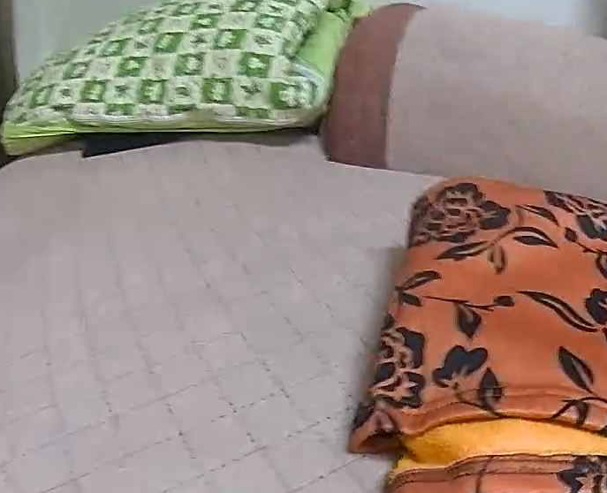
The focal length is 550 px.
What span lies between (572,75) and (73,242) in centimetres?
68.6

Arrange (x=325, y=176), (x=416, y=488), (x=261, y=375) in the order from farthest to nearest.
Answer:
1. (x=325, y=176)
2. (x=261, y=375)
3. (x=416, y=488)

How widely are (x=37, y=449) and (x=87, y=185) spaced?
48.2 centimetres

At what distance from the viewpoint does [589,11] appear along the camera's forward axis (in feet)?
2.725

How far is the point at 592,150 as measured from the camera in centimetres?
69.7

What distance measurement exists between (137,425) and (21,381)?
12.7cm

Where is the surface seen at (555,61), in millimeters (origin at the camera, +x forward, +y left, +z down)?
(708, -342, -289)

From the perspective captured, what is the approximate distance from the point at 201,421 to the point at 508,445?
0.194 m

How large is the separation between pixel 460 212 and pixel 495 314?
122mm

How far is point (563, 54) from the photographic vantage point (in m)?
0.711

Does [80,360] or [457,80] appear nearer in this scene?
[80,360]

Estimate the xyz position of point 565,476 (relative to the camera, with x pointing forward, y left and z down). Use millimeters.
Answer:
(220, -124, 107)

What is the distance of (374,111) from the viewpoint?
758 millimetres

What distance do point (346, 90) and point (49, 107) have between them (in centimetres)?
46.8

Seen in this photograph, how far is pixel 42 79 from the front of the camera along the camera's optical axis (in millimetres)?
837

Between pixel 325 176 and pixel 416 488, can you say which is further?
pixel 325 176

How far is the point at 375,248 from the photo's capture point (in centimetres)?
53.4

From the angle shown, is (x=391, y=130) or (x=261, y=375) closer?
(x=261, y=375)

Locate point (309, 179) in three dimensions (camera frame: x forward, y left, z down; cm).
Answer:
(69.7, -0.6, -8.5)

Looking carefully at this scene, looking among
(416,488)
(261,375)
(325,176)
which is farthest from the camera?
(325,176)

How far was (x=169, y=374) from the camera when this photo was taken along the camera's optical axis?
14.98 inches

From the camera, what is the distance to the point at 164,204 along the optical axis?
65.0cm

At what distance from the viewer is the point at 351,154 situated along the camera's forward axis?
777 millimetres
